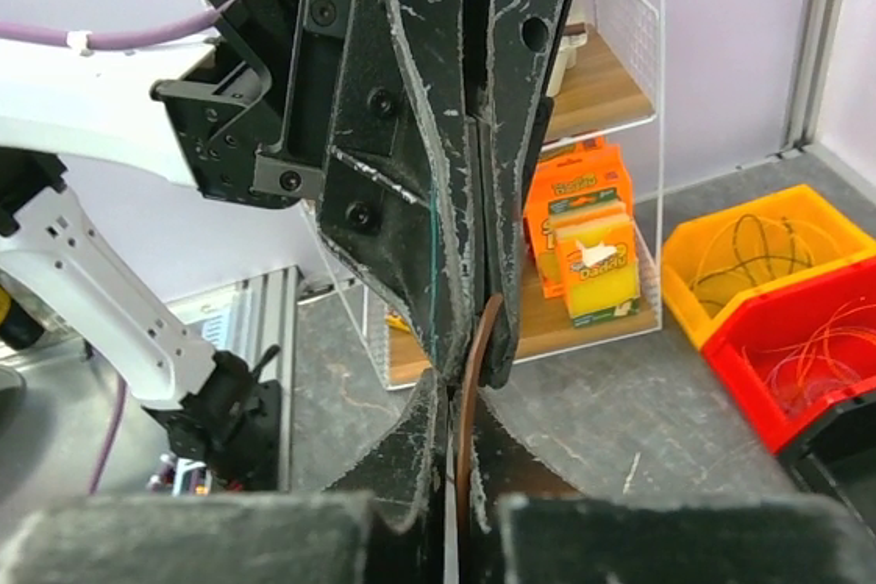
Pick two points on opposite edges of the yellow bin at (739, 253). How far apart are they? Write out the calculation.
Actual size ~ 18.6 cm
Edge pixels: (665, 299), (836, 209)
Size in the image = sqrt((836 - 665)**2 + (299 - 209)**2) = 193 px
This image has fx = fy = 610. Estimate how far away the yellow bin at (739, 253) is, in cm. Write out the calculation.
Distance = focal length * actual size / size in the image = 610 * 18.6 / 193 = 58.8 cm
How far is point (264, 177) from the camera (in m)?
0.172
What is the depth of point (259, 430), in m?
0.629
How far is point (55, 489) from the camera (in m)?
0.676
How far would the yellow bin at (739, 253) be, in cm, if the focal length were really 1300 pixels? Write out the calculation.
Distance = focal length * actual size / size in the image = 1300 * 18.6 / 193 = 125.3 cm
